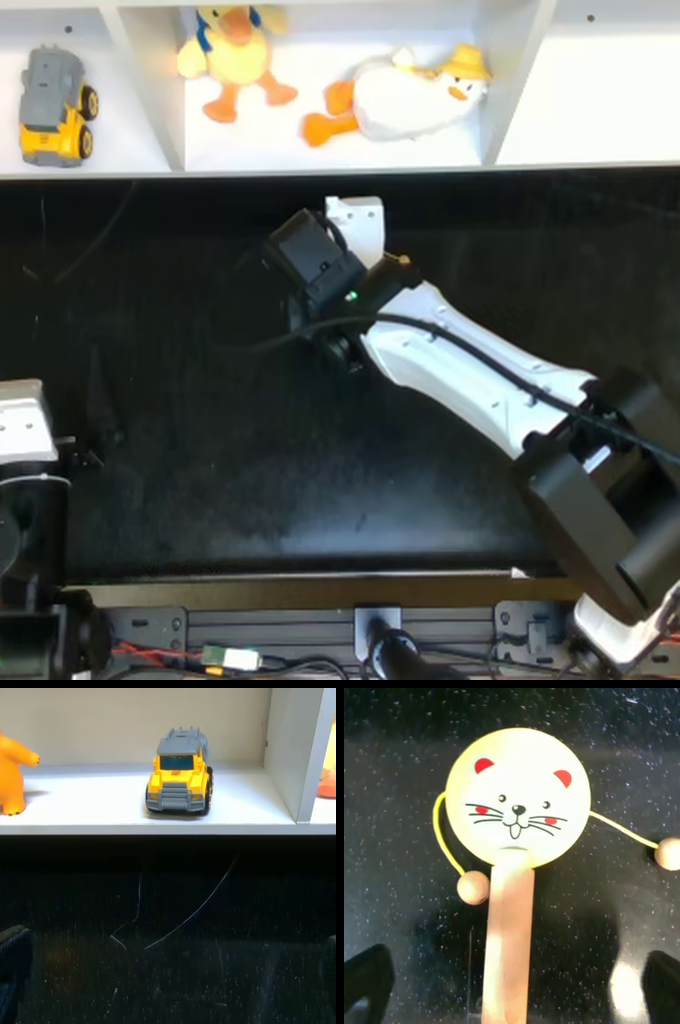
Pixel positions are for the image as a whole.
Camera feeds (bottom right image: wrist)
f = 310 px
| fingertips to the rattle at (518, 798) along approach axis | 2 cm |
